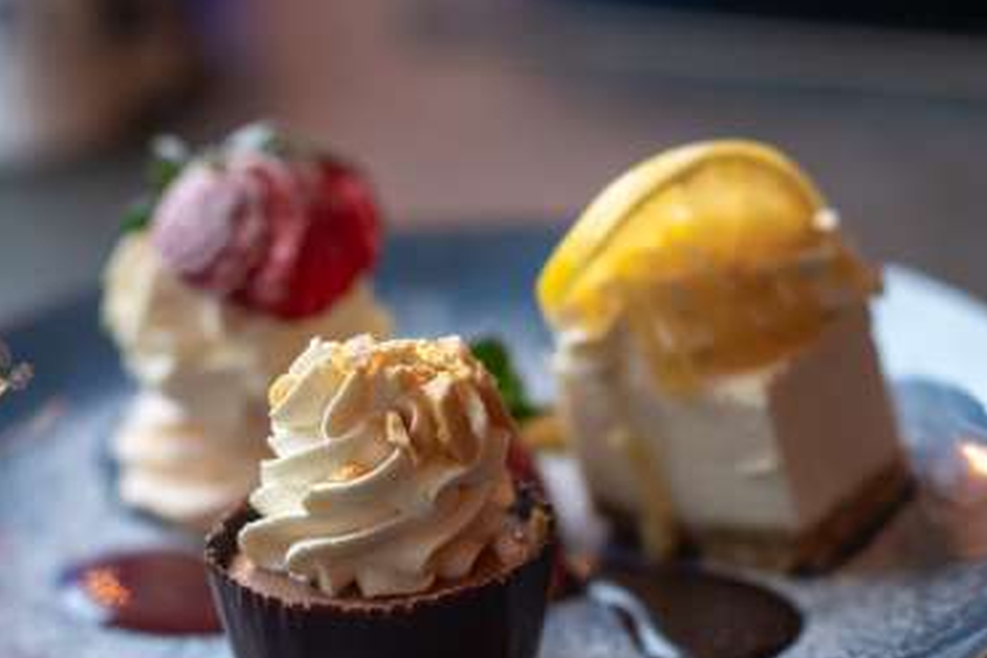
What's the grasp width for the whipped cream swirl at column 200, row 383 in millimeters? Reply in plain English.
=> I'd estimate 45mm.
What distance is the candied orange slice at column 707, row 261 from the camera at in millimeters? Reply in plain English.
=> Roughly 607mm from the viewpoint.
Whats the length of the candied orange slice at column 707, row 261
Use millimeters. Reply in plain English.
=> Looks like 54mm.
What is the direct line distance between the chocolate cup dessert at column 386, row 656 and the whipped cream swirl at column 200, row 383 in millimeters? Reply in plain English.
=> Looks like 99mm.
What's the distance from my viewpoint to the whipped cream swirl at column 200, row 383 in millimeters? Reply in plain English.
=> Its depth is about 636mm.
